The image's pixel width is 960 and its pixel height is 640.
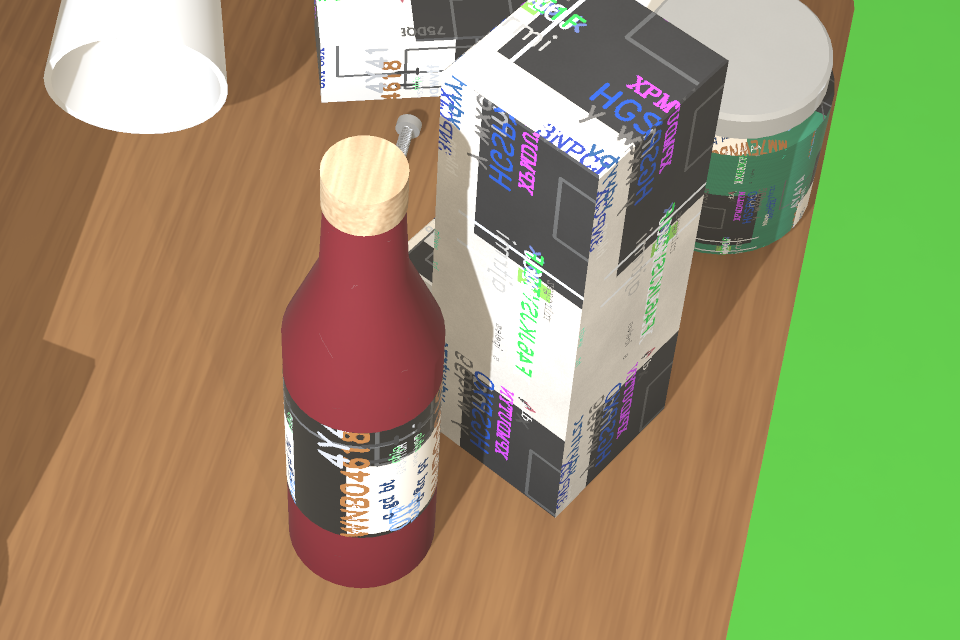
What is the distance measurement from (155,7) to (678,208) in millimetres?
240

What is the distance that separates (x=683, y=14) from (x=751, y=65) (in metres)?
0.039

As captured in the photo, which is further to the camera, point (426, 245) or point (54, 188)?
point (54, 188)

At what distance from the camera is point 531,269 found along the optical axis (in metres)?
0.914

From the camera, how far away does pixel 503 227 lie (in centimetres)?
90.9

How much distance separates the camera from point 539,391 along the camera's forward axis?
96.8cm

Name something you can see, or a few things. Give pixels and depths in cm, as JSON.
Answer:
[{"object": "bottle", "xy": [362, 380], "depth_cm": 88.8}, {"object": "box", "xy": [567, 233], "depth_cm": 88.1}]

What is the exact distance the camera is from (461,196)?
0.915m

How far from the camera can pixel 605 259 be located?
896 millimetres

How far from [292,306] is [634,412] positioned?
7.47 inches

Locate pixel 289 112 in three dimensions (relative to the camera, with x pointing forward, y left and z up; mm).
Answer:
(1148, 88, 96)

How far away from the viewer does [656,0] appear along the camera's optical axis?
114.4 cm

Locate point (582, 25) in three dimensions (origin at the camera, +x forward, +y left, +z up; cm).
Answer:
(88.5, -3.6, 10.5)

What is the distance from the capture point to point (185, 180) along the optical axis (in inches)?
44.19

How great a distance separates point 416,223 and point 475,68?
0.814 feet

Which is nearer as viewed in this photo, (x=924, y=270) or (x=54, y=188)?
(x=54, y=188)

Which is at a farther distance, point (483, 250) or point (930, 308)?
point (930, 308)

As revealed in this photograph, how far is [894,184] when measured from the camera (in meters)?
2.068
